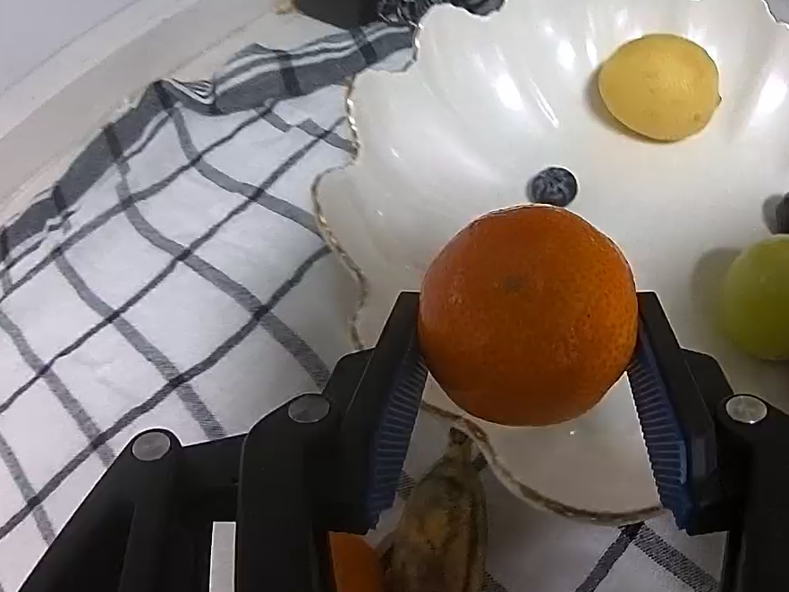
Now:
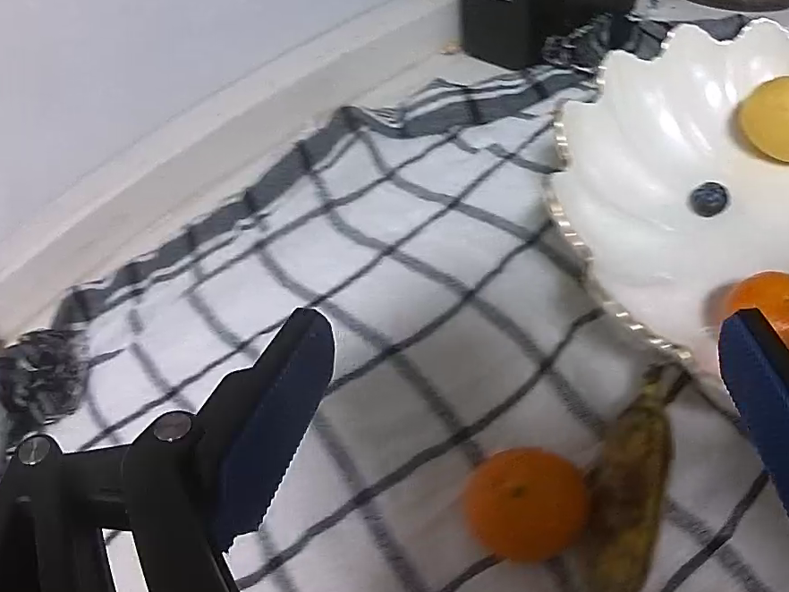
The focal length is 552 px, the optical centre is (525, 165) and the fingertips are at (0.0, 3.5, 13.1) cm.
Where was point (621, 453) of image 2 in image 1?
[419, 533]
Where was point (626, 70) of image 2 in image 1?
[451, 27]
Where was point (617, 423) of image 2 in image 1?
[418, 490]
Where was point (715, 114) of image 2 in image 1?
[568, 80]
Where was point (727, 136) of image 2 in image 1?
[584, 106]
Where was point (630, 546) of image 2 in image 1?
out of view
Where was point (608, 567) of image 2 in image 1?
out of view
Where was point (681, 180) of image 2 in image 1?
[519, 163]
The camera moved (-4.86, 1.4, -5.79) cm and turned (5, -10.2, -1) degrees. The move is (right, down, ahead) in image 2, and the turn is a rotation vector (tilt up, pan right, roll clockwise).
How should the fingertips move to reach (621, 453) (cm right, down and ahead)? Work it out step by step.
Match in image 1: (419, 533)
Lens distortion: too large to triangulate
Estimated depth ≈ 19.2 cm
Right of the camera ≈ 3.7 cm
Down from the camera ≈ 11.2 cm
From the fingertips = (right, down, depth) − fingertips = (3.7, 11.2, 19.2) − (0.0, 3.5, 13.1) = (3.7, 7.7, 6.1) cm
Is that point where the fingertips would close? no
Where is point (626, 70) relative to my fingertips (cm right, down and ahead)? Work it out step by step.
Match in image 1: (451, 27)
Lens distortion: small
With the camera's turn undone = (451, 27) rotated by (-5, 10.2, 1) degrees = (552, 78)
Parallax in x = 552 − 626 = -74 px
Pixels from centre = 552 − 525 = 27 px
Depth = (focal length × move right − pixels from centre × move ahead) / parallax = (552 × (-4.86) − 27 × (-5.79)) / (-74) = (-2682.72 − (-156.33)) / (-74) = -2526.39 / (-74) = 34.1 cm
Right of the camera ≈ 6.4 cm
Down from the camera ≈ -6.0 cm
From the fingertips = (right, down, depth) − fingertips = (6.4, -6.0, 34.1) − (0.0, 3.5, 13.1) = (6.4, -9.5, 21.0) cm
Is that point where the fingertips would close? no
